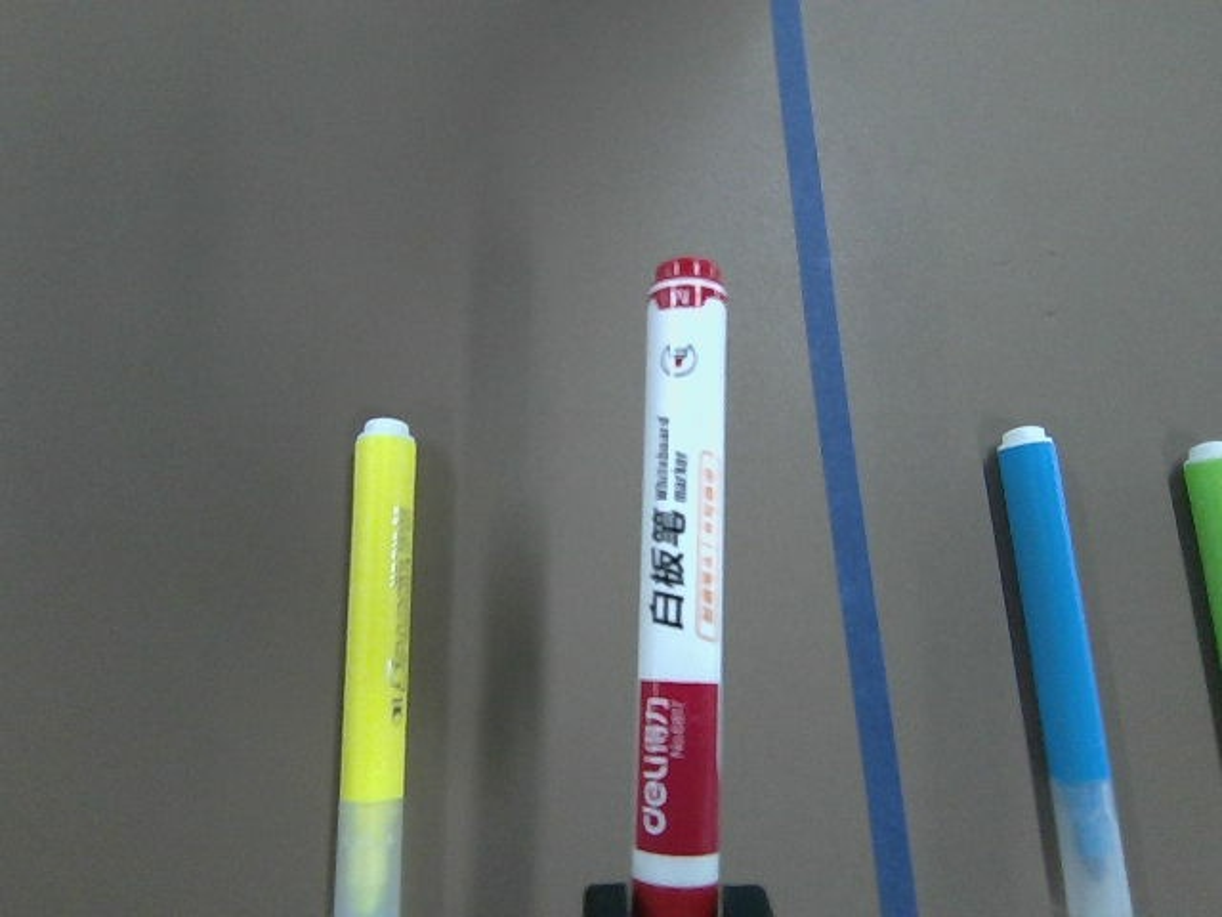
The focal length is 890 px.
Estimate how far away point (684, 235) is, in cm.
26.9
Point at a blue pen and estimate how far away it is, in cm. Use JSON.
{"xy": [1072, 717], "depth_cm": 23.4}
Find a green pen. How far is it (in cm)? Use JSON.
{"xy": [1203, 469], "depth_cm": 25.6}
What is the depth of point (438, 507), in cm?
24.3
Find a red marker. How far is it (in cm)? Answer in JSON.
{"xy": [676, 860], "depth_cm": 14.9}
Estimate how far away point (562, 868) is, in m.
0.23
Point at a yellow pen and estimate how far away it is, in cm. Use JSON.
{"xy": [384, 476], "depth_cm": 23.0}
